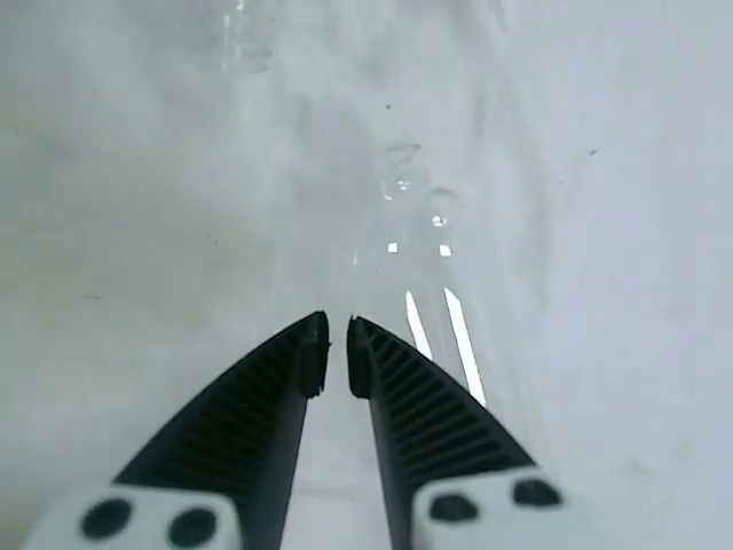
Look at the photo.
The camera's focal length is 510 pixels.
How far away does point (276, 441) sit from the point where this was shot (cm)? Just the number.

10

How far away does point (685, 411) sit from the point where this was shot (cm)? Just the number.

18

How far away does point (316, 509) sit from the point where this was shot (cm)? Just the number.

17

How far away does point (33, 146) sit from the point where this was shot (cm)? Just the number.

15

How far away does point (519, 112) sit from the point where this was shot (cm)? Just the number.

16

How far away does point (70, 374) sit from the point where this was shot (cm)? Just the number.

15

